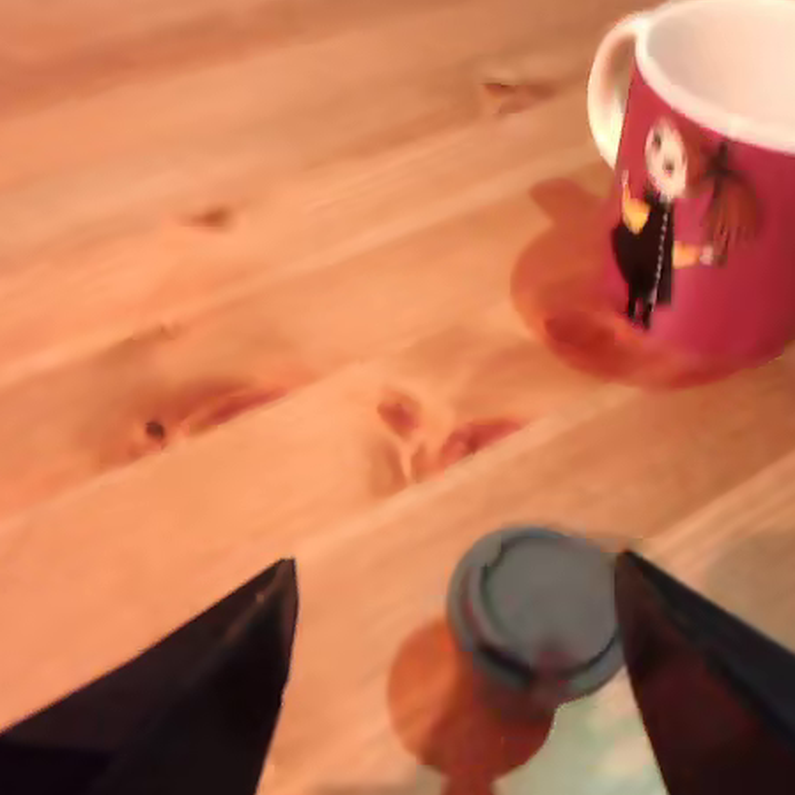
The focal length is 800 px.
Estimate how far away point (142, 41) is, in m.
0.37
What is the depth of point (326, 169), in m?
0.31
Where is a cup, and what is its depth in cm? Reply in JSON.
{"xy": [769, 167], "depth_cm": 19.4}
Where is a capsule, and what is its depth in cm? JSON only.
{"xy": [539, 609], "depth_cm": 15.5}
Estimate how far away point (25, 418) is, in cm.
23.0
